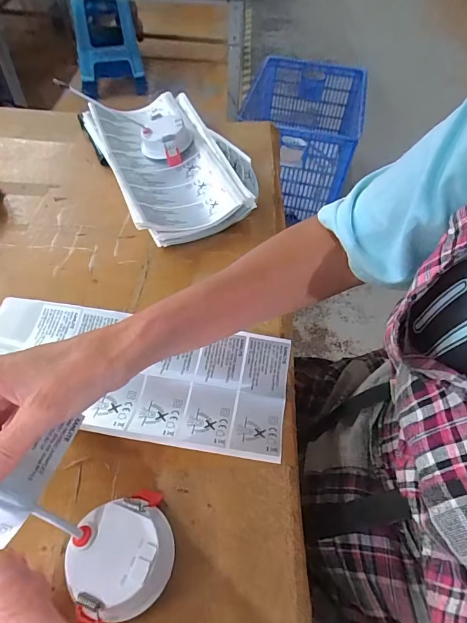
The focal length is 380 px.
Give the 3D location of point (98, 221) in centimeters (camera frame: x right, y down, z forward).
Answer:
(-17.3, -11.4, 49.3)

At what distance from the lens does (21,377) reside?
0.217 m

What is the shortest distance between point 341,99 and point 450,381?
2229 mm

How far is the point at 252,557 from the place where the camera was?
258 mm

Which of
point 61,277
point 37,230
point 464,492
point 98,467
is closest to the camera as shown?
point 464,492

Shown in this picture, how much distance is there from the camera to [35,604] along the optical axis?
0.161 m

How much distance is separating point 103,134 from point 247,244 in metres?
0.273

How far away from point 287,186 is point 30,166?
133.1 centimetres

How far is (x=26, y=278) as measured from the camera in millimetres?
416

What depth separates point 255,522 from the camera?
273 millimetres

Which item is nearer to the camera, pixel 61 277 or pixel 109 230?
pixel 61 277

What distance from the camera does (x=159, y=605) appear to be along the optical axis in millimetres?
237

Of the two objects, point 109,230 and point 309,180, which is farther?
point 309,180

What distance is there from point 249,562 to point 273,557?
0.057 feet

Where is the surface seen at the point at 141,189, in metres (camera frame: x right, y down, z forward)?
(-0.116, -0.150, 0.483)

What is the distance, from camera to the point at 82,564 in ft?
0.746

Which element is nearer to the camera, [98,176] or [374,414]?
[374,414]

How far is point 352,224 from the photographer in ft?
1.045

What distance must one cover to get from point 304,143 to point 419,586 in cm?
160.0

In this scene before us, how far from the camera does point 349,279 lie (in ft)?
1.171

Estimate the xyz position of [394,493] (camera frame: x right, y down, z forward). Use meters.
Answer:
(0.129, 0.147, 0.301)

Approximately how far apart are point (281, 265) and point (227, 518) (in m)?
0.202

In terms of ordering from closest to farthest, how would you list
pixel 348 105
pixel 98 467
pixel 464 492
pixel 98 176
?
pixel 464 492, pixel 98 467, pixel 98 176, pixel 348 105
